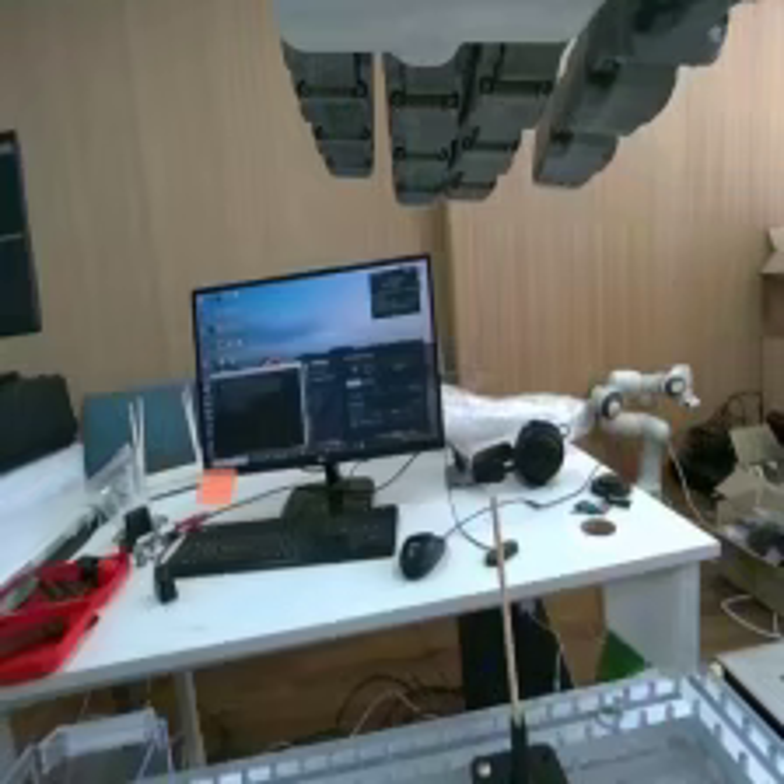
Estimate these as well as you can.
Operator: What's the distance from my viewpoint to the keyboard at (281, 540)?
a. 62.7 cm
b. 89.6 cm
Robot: b
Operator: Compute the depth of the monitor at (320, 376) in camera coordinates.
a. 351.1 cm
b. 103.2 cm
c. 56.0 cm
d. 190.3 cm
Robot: b
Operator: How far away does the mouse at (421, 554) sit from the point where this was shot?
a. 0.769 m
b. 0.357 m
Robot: a
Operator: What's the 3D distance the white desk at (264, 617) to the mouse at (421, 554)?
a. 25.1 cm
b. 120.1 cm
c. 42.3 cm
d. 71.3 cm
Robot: a
